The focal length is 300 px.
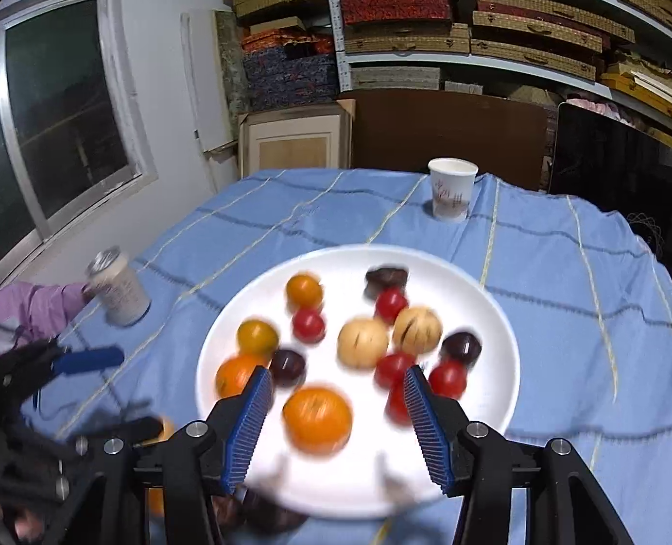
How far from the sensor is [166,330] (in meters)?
0.300

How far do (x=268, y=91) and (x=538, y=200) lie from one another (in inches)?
58.05

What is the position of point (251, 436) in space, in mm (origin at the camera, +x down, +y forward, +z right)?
(51, 81, -27)

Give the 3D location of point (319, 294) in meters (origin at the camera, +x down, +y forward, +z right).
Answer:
(0.021, 0.278, -0.015)

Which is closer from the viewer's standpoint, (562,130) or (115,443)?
(115,443)

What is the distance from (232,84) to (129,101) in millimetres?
596

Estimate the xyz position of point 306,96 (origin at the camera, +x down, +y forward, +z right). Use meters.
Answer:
(-0.905, 1.342, -0.152)

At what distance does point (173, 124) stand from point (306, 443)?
151.3 centimetres

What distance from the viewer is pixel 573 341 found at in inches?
8.86

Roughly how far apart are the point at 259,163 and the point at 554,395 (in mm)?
1565

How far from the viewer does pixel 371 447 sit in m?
0.181

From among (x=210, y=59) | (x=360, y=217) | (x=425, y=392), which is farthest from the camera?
(x=210, y=59)

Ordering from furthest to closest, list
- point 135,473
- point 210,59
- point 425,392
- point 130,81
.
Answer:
point 210,59
point 130,81
point 425,392
point 135,473

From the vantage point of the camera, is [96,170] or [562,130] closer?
[562,130]

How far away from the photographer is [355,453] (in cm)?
17.9

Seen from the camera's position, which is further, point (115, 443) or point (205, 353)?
point (205, 353)

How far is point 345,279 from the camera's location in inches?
12.37

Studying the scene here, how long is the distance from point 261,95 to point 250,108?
110mm

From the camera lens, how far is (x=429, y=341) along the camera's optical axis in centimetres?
22.7

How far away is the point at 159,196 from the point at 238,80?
2.590 feet

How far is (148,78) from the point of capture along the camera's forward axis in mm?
954

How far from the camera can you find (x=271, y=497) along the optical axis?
0.133 meters

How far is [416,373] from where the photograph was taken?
0.363 feet
